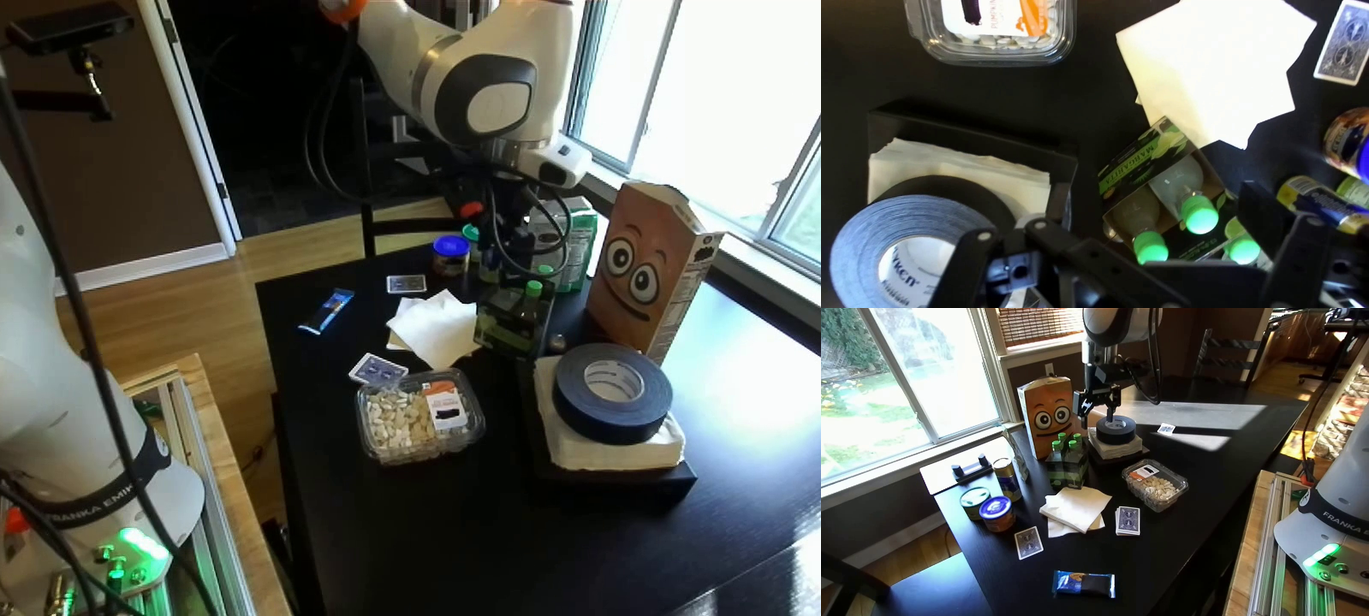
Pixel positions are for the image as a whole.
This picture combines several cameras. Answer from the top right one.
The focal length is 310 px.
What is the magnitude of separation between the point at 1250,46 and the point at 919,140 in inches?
15.26

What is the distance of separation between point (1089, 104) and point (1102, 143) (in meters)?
0.052

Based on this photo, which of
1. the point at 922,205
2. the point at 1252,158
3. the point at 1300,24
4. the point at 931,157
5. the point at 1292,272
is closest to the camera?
the point at 1292,272

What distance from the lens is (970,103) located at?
0.370 metres

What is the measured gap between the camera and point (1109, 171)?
373 mm

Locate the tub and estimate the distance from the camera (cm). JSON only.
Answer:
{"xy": [1005, 56], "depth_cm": 30.4}

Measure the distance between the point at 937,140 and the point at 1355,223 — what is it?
45.6 cm

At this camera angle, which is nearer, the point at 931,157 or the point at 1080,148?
the point at 931,157

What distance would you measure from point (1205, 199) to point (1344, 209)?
0.228m

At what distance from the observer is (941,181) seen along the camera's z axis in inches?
11.39

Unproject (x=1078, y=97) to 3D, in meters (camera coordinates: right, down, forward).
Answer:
(-0.021, -0.070, 0.378)

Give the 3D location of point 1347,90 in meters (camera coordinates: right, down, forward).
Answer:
(0.322, -0.083, 0.403)

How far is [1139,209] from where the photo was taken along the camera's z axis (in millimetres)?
302

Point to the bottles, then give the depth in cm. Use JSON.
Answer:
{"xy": [1179, 175], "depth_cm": 29.8}

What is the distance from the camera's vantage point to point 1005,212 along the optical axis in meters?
0.306

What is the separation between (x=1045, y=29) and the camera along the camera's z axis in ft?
0.995

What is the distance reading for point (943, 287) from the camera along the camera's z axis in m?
0.083

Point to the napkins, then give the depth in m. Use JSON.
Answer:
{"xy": [1210, 69], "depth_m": 0.379}

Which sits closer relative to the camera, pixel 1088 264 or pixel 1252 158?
pixel 1088 264

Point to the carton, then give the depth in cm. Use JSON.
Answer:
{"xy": [1127, 168], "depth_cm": 34.5}

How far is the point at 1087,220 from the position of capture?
43.6 centimetres
